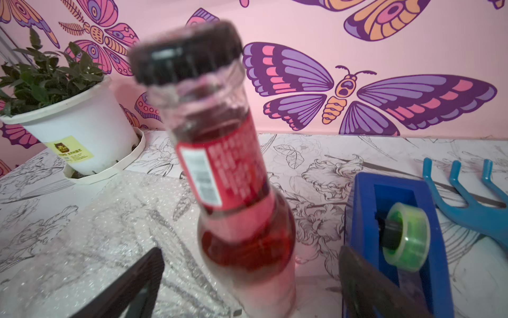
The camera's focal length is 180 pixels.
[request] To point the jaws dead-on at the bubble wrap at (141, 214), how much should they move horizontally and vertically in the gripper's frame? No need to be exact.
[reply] To center the bubble wrap at (141, 214) on the tool axis, the gripper moves 172 mm to the left and 113 mm down.
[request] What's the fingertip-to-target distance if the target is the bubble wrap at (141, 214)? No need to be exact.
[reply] The distance from the fingertips to the bubble wrap is 253 mm.
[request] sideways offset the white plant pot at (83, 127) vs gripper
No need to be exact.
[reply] Measured sideways from the fingers, the position of the white plant pot is 297 mm to the left.
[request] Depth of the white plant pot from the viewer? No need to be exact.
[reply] The range from the camera to the white plant pot is 314 mm.
